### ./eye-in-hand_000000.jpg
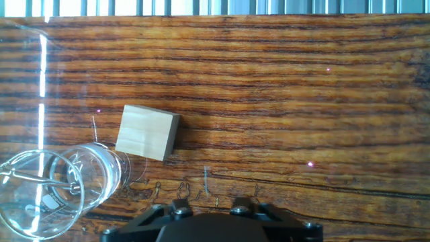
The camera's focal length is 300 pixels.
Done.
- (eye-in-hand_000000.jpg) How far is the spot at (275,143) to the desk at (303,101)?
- 6.8 cm
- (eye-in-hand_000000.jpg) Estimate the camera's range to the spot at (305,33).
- 41.4 cm
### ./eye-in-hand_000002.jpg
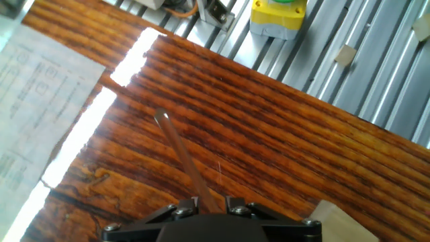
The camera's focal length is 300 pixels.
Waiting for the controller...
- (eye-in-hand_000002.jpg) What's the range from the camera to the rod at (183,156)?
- 41.9 cm
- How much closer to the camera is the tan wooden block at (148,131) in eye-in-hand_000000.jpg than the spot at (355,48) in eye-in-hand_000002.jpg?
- 8.0 cm
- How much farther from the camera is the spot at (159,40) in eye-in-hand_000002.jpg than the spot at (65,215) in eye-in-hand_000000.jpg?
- 8.9 cm
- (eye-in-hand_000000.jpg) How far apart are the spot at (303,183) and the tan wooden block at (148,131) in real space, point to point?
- 21.6 cm
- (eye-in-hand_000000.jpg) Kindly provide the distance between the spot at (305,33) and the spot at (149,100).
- 23.2 cm
